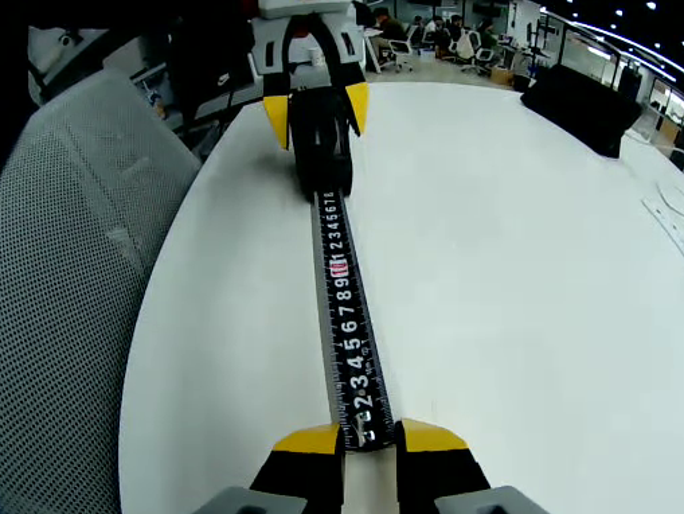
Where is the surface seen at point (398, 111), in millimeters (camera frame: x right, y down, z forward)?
(80, -222, 384)

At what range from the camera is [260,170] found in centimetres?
29.3

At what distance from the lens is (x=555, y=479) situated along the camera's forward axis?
0.254 feet

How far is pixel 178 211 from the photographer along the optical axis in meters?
0.26

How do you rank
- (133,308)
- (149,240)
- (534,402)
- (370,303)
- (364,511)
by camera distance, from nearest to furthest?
(364,511)
(534,402)
(370,303)
(133,308)
(149,240)

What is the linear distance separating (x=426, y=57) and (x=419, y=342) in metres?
5.26

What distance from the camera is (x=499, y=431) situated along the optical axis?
0.10 meters

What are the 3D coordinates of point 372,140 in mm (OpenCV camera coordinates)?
(34, -136, 311)

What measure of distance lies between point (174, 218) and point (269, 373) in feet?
0.76

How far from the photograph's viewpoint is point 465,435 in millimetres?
106

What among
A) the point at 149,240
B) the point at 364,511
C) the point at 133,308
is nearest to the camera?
the point at 364,511

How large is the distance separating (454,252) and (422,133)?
0.662ft

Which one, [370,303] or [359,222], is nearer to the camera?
[370,303]

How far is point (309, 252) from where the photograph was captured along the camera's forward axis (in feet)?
0.65

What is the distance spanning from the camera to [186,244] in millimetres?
224

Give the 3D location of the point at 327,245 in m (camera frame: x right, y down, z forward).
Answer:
(-0.010, -0.008, 0.188)

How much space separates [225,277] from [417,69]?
4611 mm

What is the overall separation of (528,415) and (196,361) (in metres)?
0.19

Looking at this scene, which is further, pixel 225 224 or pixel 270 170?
pixel 270 170

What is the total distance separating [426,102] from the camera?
410 millimetres

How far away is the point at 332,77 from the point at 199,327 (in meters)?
0.22

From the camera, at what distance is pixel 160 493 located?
92 mm

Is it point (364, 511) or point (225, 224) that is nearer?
point (364, 511)
